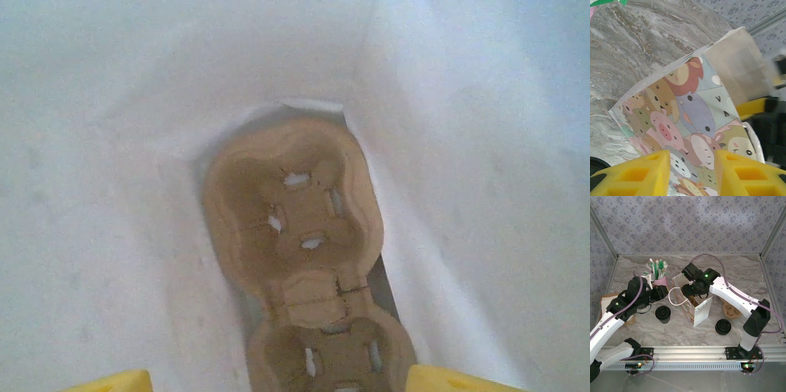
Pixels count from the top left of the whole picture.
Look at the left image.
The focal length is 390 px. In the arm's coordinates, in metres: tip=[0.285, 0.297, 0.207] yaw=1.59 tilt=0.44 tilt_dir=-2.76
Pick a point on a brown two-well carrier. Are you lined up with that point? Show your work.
Brown two-well carrier: pixel (304, 300)
Going straight down, the gripper lands at: (318, 289)
Gap right in the picture: about -0.009 m
Gap up in the picture: about -0.008 m
Picture right, in the arm's axes = (cos(yaw), sin(yaw)) = (cos(1.59), sin(1.59)) = (-0.019, 1.000)
Picture up, in the arm's axes = (-sin(yaw), cos(yaw)) = (-1.000, -0.019)
Move = gap right * picture right + gap up * picture up = -0.009 * (-0.019, 1.000) + (-0.008) * (-1.000, -0.019) = (0.008, -0.009) m
New position = tip + move = (0.285, 0.297) + (0.008, -0.009) = (0.293, 0.288) m
Length of the move = sqrt(0.008^2 + (-0.009)^2) = 0.012 m
Lined up (within 0.02 m)? 0.012 < 0.02, so yes
